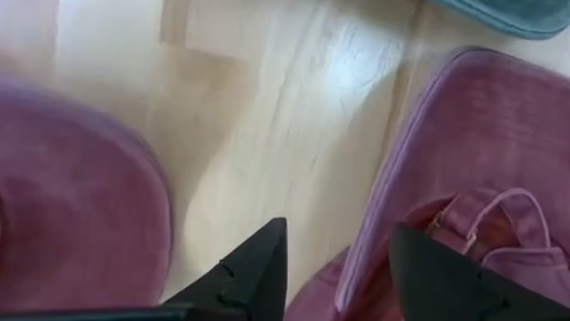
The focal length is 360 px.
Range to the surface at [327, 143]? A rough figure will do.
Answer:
Approximately 19 centimetres.
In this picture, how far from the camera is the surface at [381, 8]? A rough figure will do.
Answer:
Approximately 18 centimetres.
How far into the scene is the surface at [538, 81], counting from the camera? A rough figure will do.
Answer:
Approximately 18 centimetres.
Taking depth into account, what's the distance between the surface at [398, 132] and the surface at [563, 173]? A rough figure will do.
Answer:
Approximately 9 centimetres.
